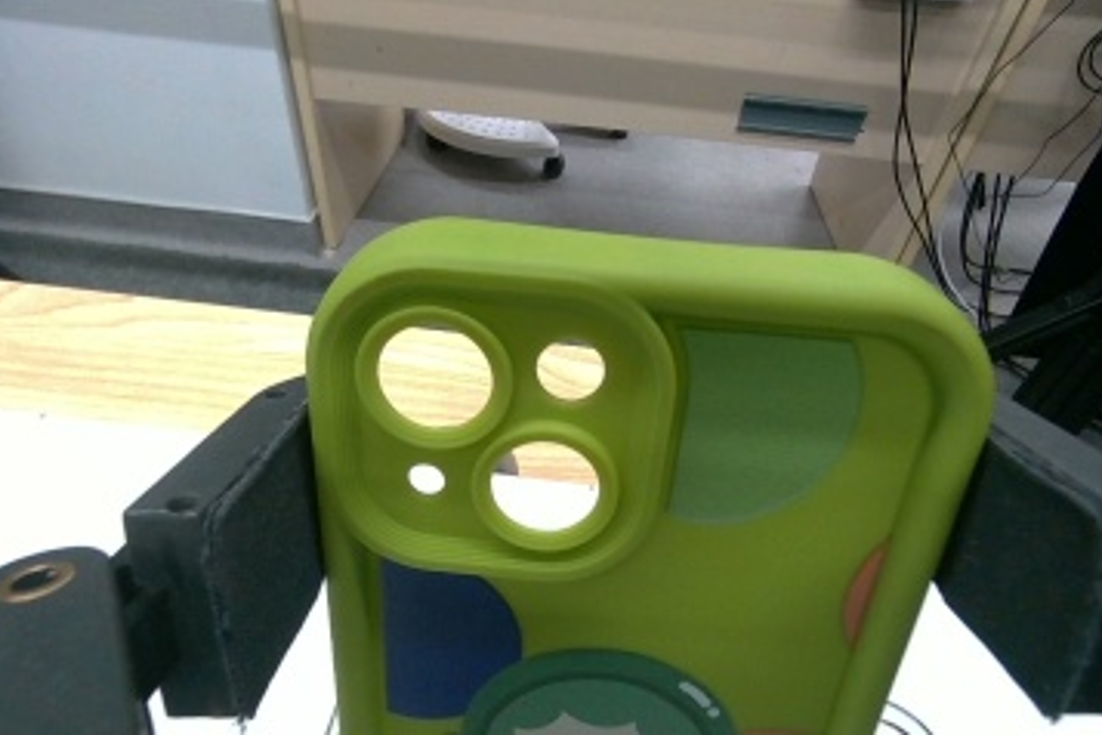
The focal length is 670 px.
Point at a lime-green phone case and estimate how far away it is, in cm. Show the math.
Location: (692, 603)
Opposite edges: (319, 477), (964, 477)
Span in the image = 964 - 319 = 645 px
Actual span ~ 7.6 cm
Depth = focal length * actual span / span in the image = 670 * 7.6 / 645 = 7.9 cm
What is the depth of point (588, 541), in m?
0.082
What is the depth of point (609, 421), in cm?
7.8
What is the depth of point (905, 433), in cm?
7.7
